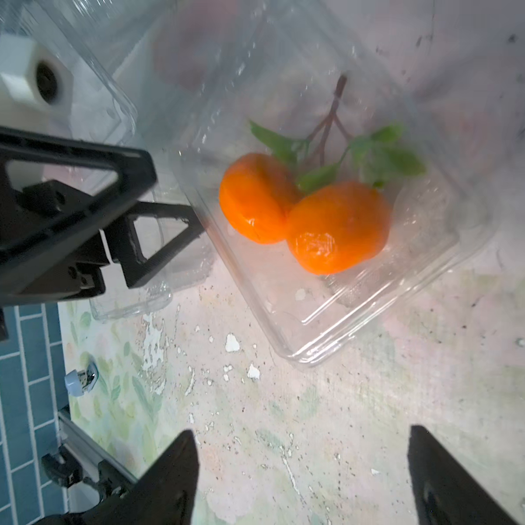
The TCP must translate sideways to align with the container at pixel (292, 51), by 0.4 centimetres to the left.
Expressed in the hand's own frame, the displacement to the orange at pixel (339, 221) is 2.2 centimetres to the right, 4.2 centimetres up and 8.4 centimetres forward.
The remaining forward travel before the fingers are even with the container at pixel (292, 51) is 20.3 centimetres.
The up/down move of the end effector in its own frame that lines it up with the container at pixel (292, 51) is 12.6 centimetres up.
